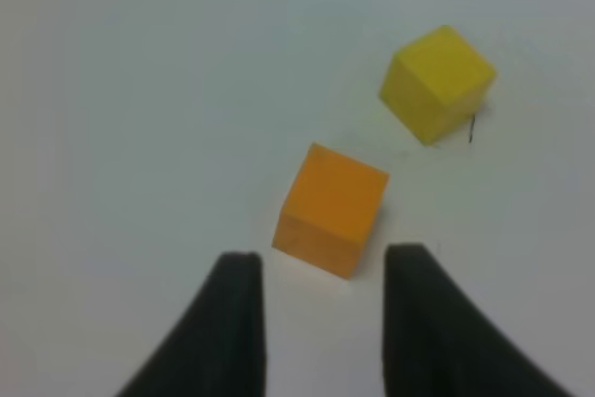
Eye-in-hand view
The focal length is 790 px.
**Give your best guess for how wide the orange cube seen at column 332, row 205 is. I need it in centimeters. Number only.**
4.0

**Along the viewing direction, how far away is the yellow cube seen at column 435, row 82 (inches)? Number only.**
16.1

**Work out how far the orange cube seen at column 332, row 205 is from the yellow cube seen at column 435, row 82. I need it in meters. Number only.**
0.093

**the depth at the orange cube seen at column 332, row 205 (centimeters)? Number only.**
36.1

